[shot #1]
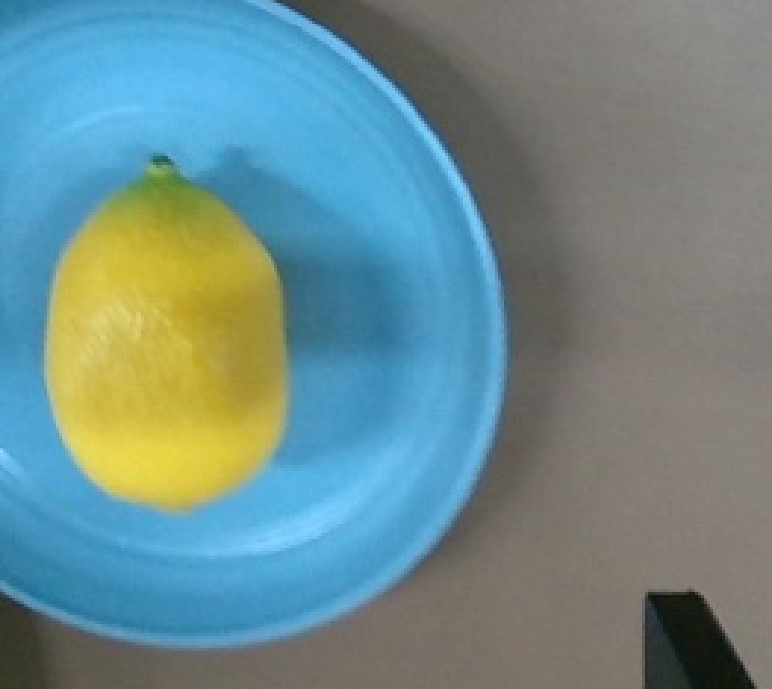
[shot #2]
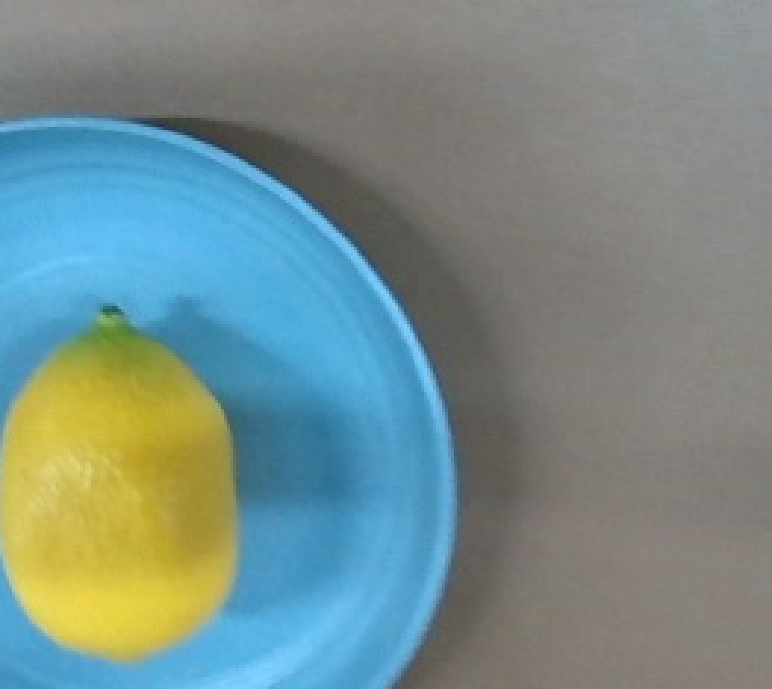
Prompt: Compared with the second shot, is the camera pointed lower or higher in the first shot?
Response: Lower

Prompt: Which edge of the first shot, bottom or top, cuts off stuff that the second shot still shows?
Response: Top

